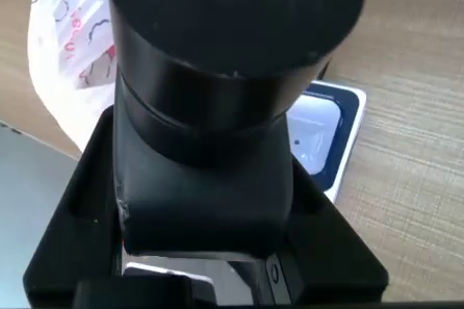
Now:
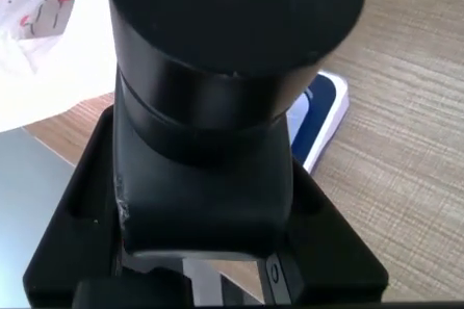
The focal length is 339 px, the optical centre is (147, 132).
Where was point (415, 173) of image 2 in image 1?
[423, 157]
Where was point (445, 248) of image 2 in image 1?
[457, 209]
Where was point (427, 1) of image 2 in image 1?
[406, 35]
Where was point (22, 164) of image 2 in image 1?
[38, 215]
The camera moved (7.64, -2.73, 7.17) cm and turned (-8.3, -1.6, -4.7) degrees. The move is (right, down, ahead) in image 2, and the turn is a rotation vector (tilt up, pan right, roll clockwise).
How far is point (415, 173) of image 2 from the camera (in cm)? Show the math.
In image 1: (423, 157)
Lens distortion: too large to triangulate
Depth by eye ≈ 22.6 cm
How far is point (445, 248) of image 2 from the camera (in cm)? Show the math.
In image 1: (457, 209)
Lens distortion: too large to triangulate
Depth by eye ≈ 21.4 cm
